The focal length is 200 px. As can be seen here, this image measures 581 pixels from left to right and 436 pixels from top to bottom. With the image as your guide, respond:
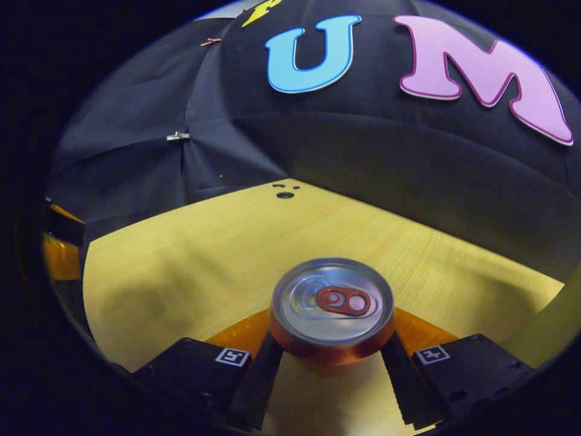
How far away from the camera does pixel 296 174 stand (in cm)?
67.0

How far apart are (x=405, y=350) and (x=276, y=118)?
26.16 inches

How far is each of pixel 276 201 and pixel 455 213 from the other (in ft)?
1.493

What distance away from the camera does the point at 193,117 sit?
698 mm

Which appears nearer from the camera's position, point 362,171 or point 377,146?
point 377,146

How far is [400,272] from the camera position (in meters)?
0.267

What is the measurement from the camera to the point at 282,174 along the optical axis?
2.363 feet

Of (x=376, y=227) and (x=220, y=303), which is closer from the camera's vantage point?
(x=220, y=303)

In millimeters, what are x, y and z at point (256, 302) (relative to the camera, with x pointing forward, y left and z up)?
(232, 50, -124)

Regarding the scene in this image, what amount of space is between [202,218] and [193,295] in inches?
10.54

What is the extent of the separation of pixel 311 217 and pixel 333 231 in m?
0.076

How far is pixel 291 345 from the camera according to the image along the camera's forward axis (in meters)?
0.076

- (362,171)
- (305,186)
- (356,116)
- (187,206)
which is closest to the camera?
(356,116)

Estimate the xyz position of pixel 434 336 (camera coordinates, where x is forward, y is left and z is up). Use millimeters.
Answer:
(62, -71, -72)

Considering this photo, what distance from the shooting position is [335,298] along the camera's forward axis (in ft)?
0.269

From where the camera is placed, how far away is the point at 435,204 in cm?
33.5

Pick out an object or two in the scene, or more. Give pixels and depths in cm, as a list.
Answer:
- pop can [333,309]: 7.9 cm

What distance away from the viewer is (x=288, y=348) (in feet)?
0.256
